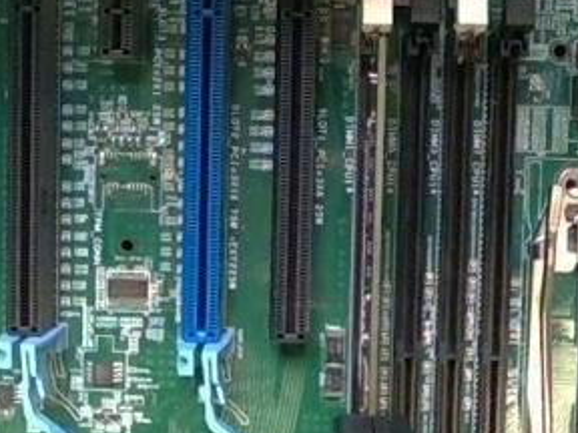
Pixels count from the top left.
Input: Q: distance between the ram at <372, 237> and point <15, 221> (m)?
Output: 0.084m.
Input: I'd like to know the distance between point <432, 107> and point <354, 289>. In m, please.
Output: 0.048m.
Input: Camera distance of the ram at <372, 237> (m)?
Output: 0.191m.
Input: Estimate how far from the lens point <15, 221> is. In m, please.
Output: 0.185m.
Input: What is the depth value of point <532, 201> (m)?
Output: 0.189m.
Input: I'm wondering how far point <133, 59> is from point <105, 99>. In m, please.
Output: 0.015m.
